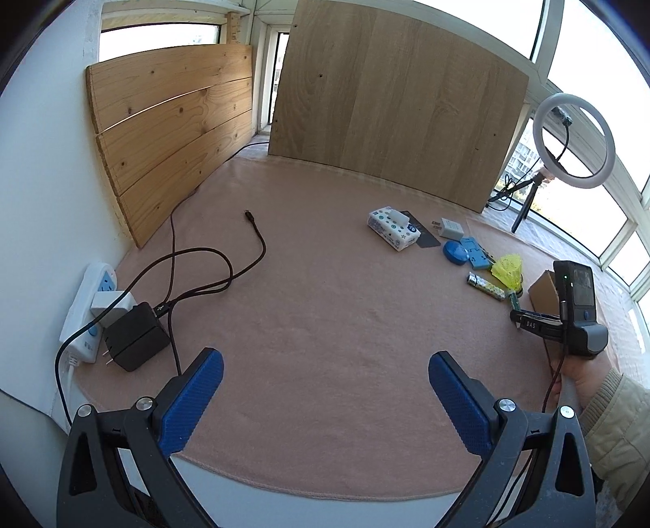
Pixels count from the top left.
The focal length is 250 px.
Q1. Which has the larger distance to the camera, pixel (286, 165) or pixel (271, 307)?
A1. pixel (286, 165)

Q2. hey which is further back, pixel (363, 347) or pixel (169, 232)
A2. pixel (169, 232)

Q3. Work out how far pixel (391, 356) is from pixel (386, 414).
A3. 6.8 centimeters

Q4. Pixel (169, 232) to pixel (286, 165), how far?
A4. 29.1 centimeters

Q5. Determine whether pixel (391, 356) is positioned farther from the camera than pixel (386, 414). Yes or no?
A5. yes

Q6. In this picture, how far from the camera is pixel (119, 219)?
A6. 24.6 centimeters

